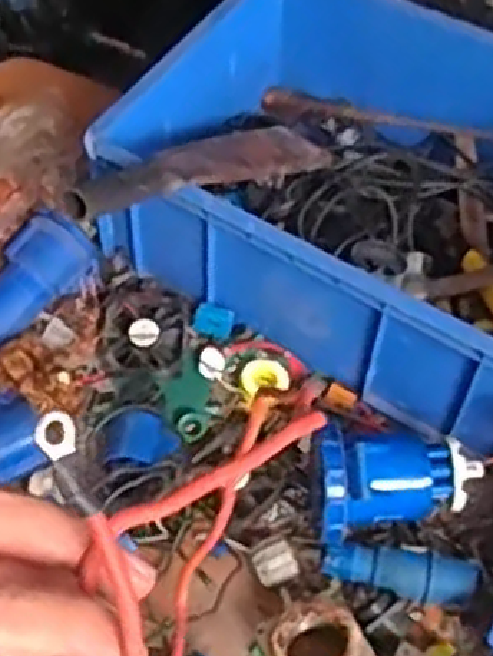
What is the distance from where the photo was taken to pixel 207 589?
0.863 m

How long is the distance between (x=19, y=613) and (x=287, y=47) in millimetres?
1054

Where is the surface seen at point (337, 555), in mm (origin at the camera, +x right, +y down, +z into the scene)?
(79, 201, 862)

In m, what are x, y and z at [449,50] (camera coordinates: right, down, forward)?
(0.221, -0.304, 1.127)

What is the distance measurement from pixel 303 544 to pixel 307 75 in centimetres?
58.7

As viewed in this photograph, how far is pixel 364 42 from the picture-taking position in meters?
1.165

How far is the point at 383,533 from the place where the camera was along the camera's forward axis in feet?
3.002

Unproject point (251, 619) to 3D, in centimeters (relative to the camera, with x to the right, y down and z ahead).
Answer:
(0.4, 26.0, 86.1)

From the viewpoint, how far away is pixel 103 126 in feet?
3.132

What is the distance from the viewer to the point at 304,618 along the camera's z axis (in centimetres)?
82.4

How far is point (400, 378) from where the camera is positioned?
92.9 cm

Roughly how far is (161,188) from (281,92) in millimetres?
394

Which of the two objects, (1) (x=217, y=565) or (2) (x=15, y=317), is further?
(2) (x=15, y=317)

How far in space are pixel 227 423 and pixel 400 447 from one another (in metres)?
0.177

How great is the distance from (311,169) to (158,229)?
0.172 m

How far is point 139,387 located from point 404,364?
26.1 centimetres

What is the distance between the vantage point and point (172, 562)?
34.94 inches

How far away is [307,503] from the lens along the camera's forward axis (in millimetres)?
929

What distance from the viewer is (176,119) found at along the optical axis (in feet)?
3.475
